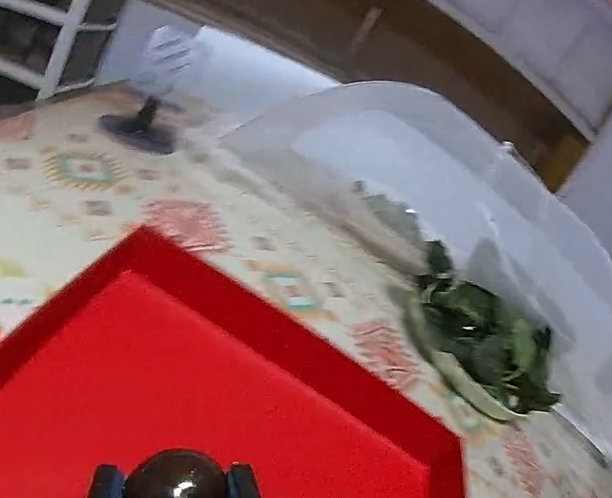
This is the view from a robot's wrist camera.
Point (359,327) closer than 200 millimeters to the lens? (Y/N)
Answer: N
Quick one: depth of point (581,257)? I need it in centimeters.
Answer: ~61.4 centimeters
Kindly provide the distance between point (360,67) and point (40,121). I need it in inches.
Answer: ~50.7 inches
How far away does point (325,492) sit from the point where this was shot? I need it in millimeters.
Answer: ~220 millimeters
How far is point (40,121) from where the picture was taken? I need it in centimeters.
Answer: ~36.8 centimeters
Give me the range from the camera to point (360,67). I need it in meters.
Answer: ~1.495 meters
